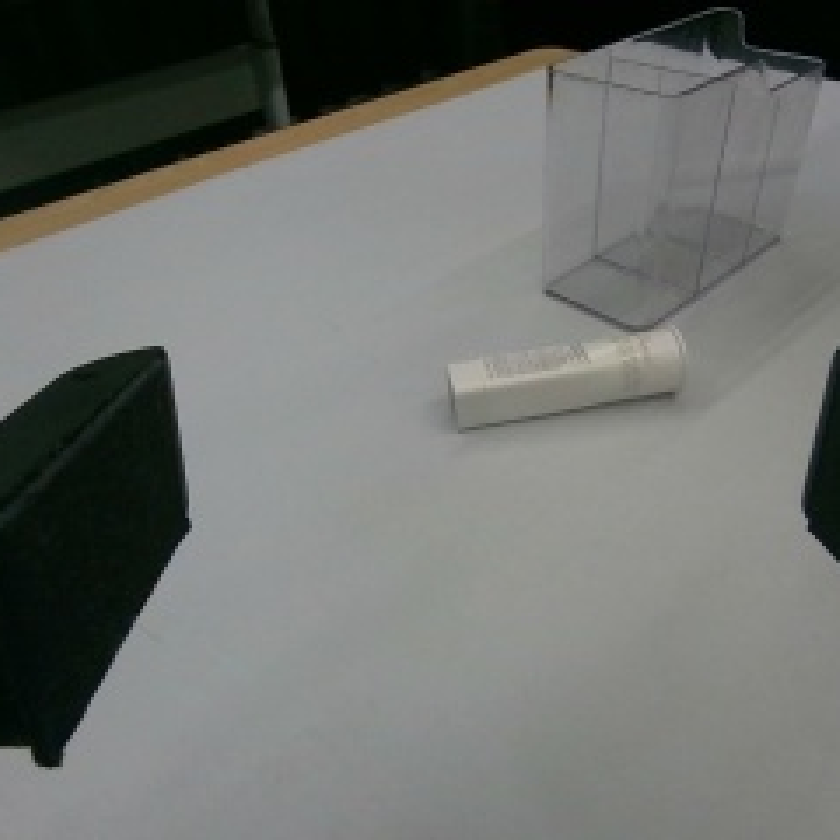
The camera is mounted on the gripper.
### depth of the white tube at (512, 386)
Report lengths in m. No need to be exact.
0.28 m

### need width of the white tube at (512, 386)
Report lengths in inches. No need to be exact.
1 in

